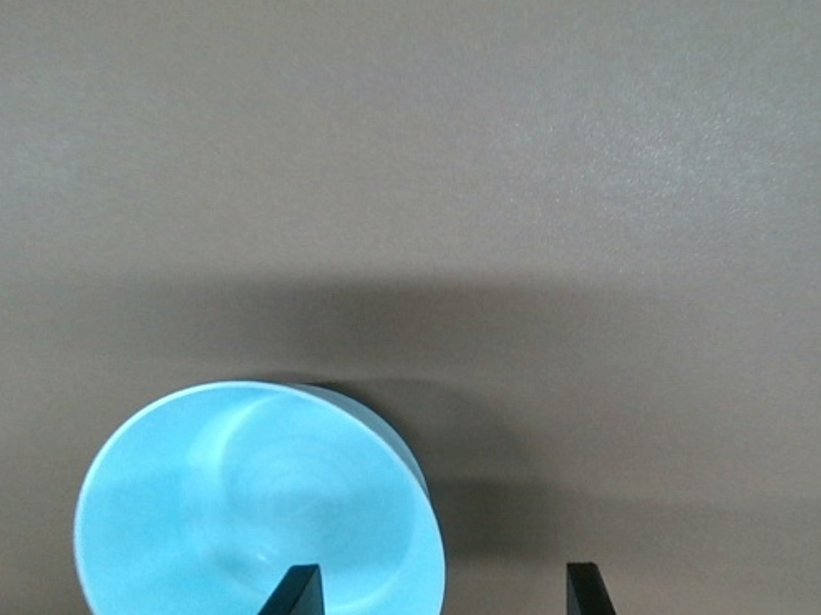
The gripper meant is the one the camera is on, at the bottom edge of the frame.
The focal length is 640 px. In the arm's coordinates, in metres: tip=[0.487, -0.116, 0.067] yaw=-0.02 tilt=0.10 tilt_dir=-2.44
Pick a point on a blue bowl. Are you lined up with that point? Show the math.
Blue bowl: at (236, 481)
Where the gripper would land: (470, 511)
Error right in the picture ≈ -0.085 m
Error up in the picture ≈ 0.012 m
Picture right, in the arm's axes = (cos(yaw), sin(yaw)) = (cos(-0.02), sin(-0.02)) = (1.000, -0.020)
Picture up, in the arm's axes = (-sin(yaw), cos(yaw)) = (0.020, 1.000)
Move = error right * picture right + error up * picture up = -0.085 * (1.000, -0.020) + 0.012 * (0.020, 1.000) = (-0.085, 0.014) m
Goal = tip + move = (0.487, -0.116) + (-0.085, 0.014) = (0.402, -0.102) m
Length of the move = sqrt((-0.085)^2 + 0.014^2) = 0.086 m
Lined up (within 0.02 m)? 0.086 >= 0.02, so no
